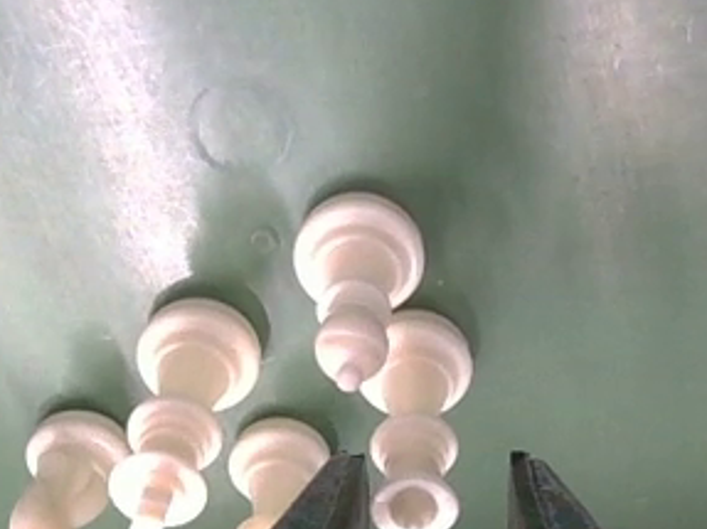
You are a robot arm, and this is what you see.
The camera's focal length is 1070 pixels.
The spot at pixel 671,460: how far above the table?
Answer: 0 mm.
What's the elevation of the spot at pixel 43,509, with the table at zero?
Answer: 23 mm.
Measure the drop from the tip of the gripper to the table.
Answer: 34 mm.
